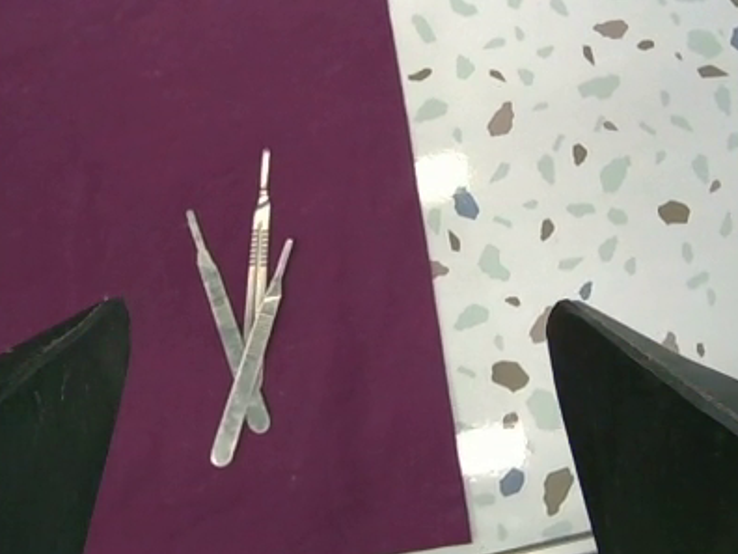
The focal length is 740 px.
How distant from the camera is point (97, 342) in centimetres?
13.1

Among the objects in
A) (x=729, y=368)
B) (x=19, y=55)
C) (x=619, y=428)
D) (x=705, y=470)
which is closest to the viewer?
(x=705, y=470)

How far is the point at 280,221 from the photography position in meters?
0.403

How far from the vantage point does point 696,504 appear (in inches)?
3.60

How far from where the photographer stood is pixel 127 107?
0.397m

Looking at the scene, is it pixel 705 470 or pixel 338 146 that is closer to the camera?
pixel 705 470

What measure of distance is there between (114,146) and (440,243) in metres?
0.188

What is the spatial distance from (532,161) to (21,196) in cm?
28.5

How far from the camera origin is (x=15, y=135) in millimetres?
390

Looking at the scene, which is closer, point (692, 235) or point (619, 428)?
point (619, 428)

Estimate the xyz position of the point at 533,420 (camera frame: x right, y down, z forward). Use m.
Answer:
(0.091, 0.078, 0.412)

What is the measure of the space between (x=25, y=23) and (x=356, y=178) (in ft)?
0.672

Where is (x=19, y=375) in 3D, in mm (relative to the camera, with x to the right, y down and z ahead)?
(-49, 14, 101)

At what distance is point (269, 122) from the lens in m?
0.405

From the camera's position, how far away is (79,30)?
397 mm

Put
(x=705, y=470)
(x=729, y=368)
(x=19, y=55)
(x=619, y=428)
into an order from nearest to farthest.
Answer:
(x=705, y=470) < (x=619, y=428) < (x=19, y=55) < (x=729, y=368)

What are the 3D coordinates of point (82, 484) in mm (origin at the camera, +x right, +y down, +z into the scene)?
(-48, 35, 124)

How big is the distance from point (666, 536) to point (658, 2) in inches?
16.24

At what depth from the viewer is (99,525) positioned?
383mm

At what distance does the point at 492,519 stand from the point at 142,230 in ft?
0.808

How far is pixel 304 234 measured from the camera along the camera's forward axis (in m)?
0.403

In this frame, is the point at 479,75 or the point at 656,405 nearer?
the point at 656,405

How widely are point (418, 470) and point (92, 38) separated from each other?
299 mm
